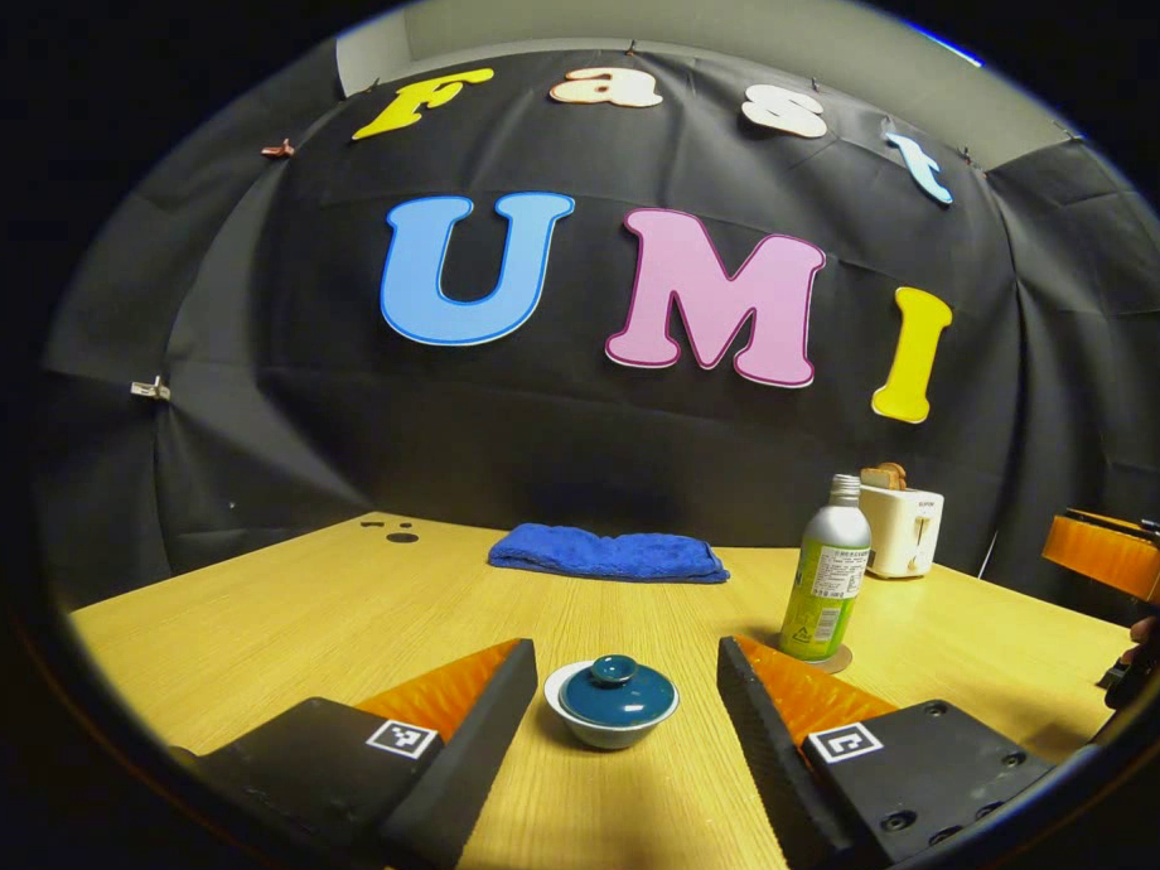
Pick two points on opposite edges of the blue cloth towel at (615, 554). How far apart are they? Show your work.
Real size ≈ 34.2 cm
Edges: (494, 545), (722, 563)
Apparent size = sqrt((722 - 494)^2 + (563 - 545)^2) = 229 px
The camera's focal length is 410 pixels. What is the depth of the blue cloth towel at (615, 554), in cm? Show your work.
Depth = focal length * real size / apparent size = 410 * 34.2 / 229 = 61.2 cm
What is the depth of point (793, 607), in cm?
33.1
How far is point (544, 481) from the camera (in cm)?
70.7
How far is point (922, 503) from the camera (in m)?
0.57
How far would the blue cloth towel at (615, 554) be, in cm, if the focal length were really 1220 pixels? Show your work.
Depth = focal length * real size / apparent size = 1220 * 34.2 / 229 = 182.2 cm
